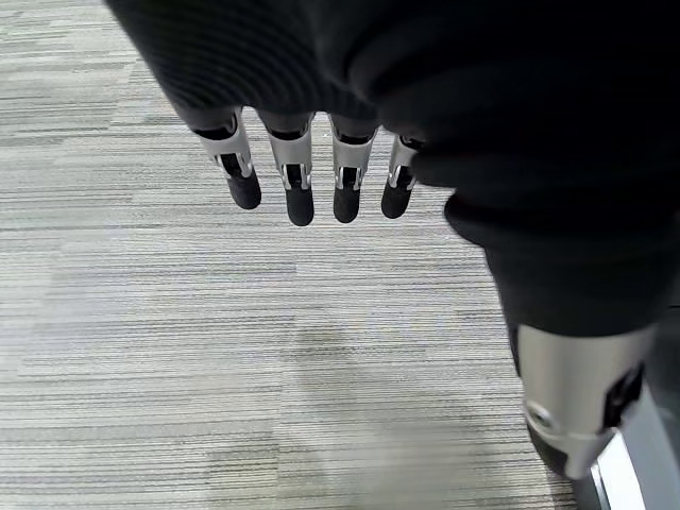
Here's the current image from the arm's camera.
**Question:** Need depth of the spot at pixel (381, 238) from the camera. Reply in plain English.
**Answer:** About 62.9 centimetres from the camera.

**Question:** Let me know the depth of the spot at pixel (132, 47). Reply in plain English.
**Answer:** About 86.7 centimetres.

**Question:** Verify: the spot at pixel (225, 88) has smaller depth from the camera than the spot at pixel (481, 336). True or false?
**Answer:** True.

